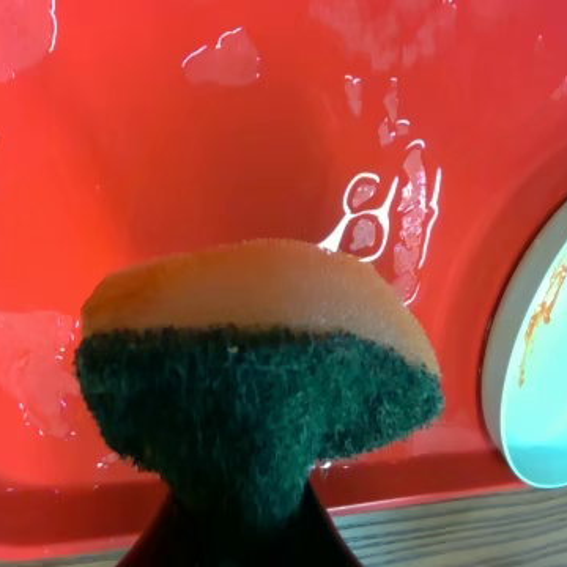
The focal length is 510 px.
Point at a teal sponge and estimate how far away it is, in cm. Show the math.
Pixel: (224, 403)
Endpoints: (259, 328), (259, 529)
Size in pixels = 529 - 328 = 201 px
Actual size ~ 2.5 cm
Distance = focal length * actual size / size in pixels = 510 * 2.5 / 201 = 6.3 cm
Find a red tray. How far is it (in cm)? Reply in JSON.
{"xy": [126, 131], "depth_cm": 13.9}
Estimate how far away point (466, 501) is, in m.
0.29
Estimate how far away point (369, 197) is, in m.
0.18
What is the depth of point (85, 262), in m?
0.14
